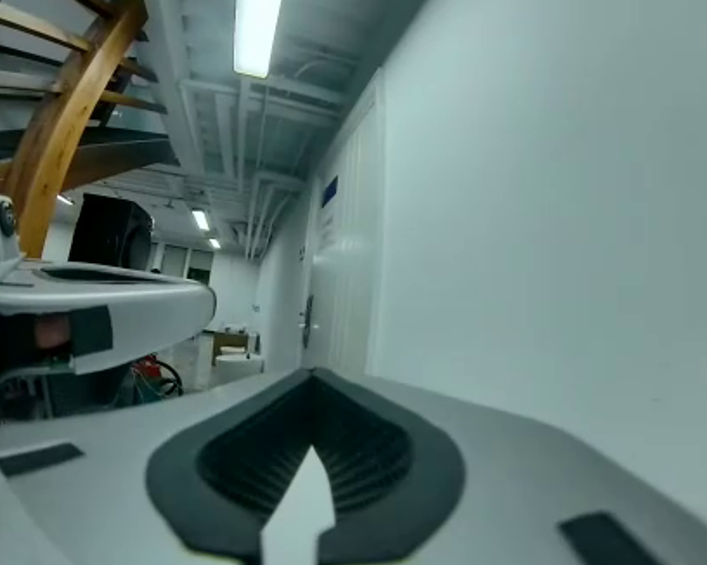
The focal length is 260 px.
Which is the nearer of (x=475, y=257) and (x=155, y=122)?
(x=475, y=257)

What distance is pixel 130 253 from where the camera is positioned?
140.0cm

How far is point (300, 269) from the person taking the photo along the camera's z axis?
1778 millimetres

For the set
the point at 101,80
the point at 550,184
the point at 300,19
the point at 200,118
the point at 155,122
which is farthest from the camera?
the point at 155,122

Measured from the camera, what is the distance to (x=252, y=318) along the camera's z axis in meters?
3.746

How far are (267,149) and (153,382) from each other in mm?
1900

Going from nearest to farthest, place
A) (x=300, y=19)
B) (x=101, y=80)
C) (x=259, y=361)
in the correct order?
(x=101, y=80), (x=300, y=19), (x=259, y=361)

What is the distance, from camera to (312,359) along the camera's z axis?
1302 millimetres

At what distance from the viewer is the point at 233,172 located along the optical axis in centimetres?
198.2

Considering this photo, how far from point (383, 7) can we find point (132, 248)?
2057 mm

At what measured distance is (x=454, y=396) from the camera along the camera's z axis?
0.470m

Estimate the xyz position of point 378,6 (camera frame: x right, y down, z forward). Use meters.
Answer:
(0.158, -1.169, 0.770)

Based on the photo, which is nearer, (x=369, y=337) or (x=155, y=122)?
(x=369, y=337)

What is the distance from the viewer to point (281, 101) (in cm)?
117.7

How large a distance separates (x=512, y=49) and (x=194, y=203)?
3.191 meters

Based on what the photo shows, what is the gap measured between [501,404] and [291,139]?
194.5 centimetres

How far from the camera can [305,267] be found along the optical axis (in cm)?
156.7

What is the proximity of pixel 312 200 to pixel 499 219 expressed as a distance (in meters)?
1.395

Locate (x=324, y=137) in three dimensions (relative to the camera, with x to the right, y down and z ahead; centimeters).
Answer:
(-16.6, -92.4, 151.0)

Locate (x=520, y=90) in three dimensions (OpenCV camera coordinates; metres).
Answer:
(0.293, -0.304, 0.339)

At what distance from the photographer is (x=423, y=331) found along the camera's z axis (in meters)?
0.573

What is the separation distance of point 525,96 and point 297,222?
1931 millimetres

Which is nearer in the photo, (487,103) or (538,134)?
(538,134)
